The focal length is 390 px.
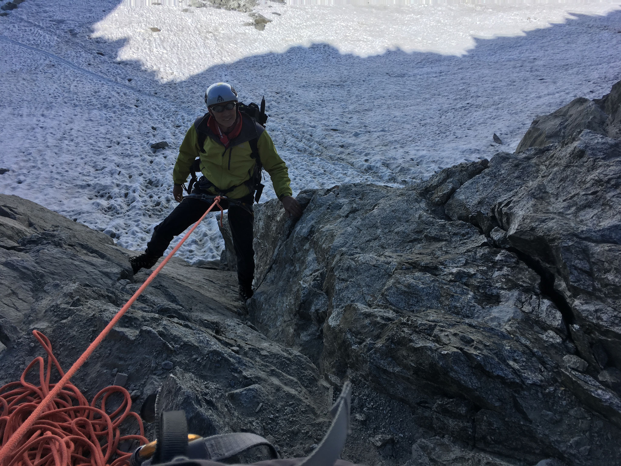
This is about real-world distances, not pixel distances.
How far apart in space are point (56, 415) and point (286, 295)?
253 centimetres

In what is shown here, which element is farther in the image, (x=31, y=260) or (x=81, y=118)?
(x=81, y=118)

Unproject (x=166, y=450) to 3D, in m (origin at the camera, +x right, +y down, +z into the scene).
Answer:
(-0.52, 0.78, 1.39)

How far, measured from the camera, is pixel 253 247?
19.8 feet

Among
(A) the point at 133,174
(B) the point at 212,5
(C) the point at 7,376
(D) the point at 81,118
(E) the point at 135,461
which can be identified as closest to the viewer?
(E) the point at 135,461

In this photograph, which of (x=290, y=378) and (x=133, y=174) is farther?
(x=133, y=174)

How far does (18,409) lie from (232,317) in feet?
8.04

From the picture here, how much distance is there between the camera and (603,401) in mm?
2025

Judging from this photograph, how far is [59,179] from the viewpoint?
30.2ft

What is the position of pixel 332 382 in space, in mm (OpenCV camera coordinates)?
(169, 1135, 2951)

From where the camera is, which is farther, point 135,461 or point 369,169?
point 369,169

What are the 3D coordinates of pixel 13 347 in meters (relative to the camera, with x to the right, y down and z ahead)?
(-2.06, 0.79, 2.69)

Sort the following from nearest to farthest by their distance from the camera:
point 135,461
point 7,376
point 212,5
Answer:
point 135,461 → point 7,376 → point 212,5

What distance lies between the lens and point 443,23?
2066 centimetres

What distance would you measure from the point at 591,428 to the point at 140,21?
72.6 ft

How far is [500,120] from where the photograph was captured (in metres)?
11.2

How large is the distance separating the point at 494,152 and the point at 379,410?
28.4ft

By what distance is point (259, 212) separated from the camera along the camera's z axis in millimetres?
6266

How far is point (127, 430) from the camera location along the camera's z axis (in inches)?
88.4

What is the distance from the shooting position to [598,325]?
7.59 ft

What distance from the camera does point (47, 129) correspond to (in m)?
11.1

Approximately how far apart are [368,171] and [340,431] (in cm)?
883

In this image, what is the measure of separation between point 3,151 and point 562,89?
1598 cm
